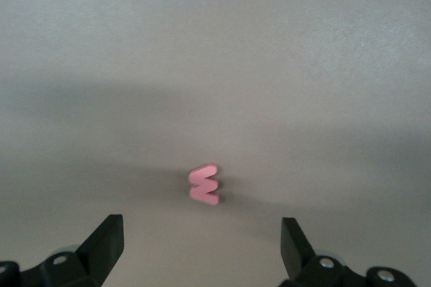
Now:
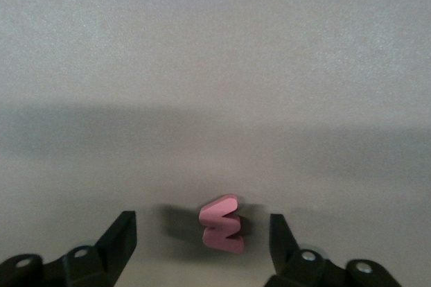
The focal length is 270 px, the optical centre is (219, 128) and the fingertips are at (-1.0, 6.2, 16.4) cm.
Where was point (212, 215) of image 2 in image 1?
[197, 176]
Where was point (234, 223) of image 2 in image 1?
[213, 183]
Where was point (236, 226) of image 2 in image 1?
[215, 185]
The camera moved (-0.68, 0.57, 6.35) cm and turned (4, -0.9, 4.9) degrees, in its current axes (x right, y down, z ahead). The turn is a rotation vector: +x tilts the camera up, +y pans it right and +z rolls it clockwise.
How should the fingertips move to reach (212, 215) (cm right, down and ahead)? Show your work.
Match in image 1: (197, 176)
Lens distortion: small
Corrected for the turn = (197, 176) rotated by (-4, 0.9, -4.9) degrees = (206, 197)
Shift in y = 197 - 215 = -18 px
Pixels from centre = 197 - 128 = 69 px
Depth = (focal length × move down - pixels from centre × move ahead) / shift = (270 × 0.57 - 69 × 6.35) / (-18) = (153.9 - 438.15) / (-18) = -284.25 / (-18) = 15.8 cm
Right of the camera = (x - centre x) × depth / focal length = (212 - 219) × 15.8 / 270 = -0.4 cm
Down from the camera = (y - centre y) × depth / focal length = (215 - 128) × 15.8 / 270 = 5.1 cm
Offset = (right, down, depth) - fingertips = (-0.4, 5.1, 15.8) - (-1.0, 6.2, 16.4) = (0.6, -1.1, -0.6) cm
Is that point where the fingertips would close? maybe
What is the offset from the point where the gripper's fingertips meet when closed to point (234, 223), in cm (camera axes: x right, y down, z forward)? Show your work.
Match in image 1: (213, 183)
Lens distortion: small
Corrected for the turn = (213, 183) rotated by (-4, 0.9, -4.9) degrees = (223, 203)
Shift in y = 203 - 223 = -20 px
Pixels from centre = 203 - 128 = 75 px
Depth = (focal length × move down - pixels from centre × move ahead) / shift = (270 × 0.57 - 75 × 6.35) / (-20) = (153.9 - 476.25) / (-20) = -322.35 / (-20) = 16.1 cm
Right of the camera = (x - centre x) × depth / focal length = (234 - 219) × 16.1 / 270 = 0.9 cm
Down from the camera = (y - centre y) × depth / focal length = (223 - 128) × 16.1 / 270 = 5.7 cm
Offset = (right, down, depth) - fingertips = (0.9, 5.7, 16.1) - (-1.0, 6.2, 16.4) = (1.9, -0.5, -0.3) cm
Is that point where the fingertips would close? yes
